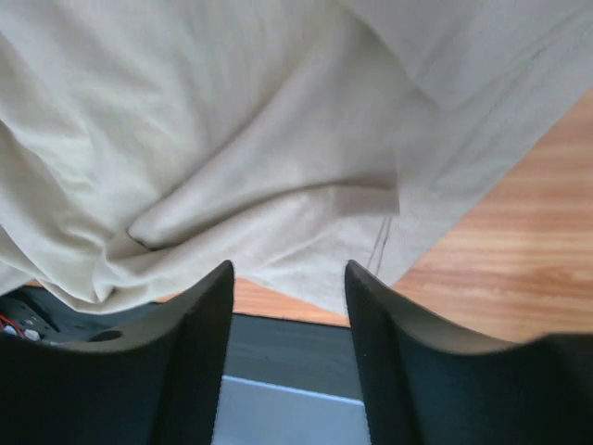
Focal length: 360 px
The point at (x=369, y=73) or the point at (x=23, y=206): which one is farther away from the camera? the point at (x=23, y=206)
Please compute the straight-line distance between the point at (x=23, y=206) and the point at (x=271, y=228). 6.5 in
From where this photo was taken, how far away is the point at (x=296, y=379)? 13.7 in
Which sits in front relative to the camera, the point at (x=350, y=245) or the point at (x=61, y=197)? the point at (x=350, y=245)
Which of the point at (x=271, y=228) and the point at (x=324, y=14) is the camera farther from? the point at (x=271, y=228)
